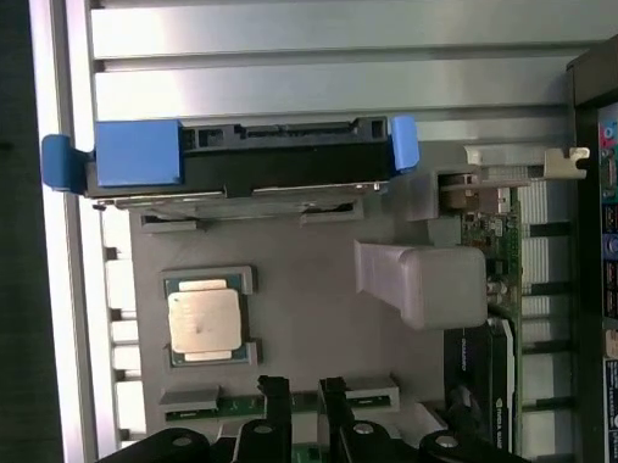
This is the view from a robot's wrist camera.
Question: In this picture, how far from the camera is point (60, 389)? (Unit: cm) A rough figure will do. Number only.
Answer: 30

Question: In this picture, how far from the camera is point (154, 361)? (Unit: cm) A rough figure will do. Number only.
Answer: 30

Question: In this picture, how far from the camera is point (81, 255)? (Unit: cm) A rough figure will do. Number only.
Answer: 31

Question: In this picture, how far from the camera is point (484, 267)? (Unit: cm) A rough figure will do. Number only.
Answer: 17

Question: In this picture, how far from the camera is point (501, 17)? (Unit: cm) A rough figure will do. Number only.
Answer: 33

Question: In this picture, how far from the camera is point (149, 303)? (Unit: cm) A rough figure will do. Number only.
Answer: 30

